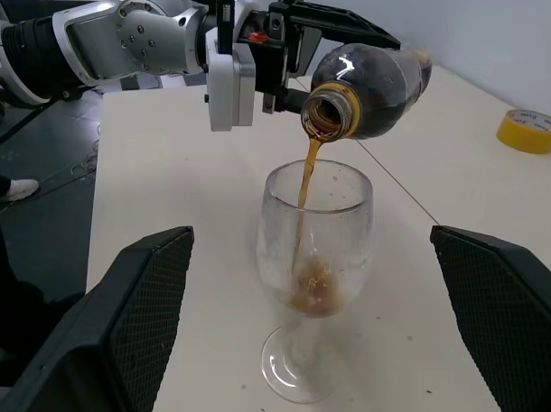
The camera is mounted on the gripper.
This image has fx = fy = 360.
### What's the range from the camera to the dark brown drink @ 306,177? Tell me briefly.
Roughly 227 millimetres.

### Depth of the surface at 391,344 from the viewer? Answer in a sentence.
The depth is 326 millimetres.

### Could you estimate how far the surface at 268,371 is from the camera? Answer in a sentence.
The surface at 268,371 sits about 302 millimetres away.

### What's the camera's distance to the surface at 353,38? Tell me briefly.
Maybe 234 millimetres.

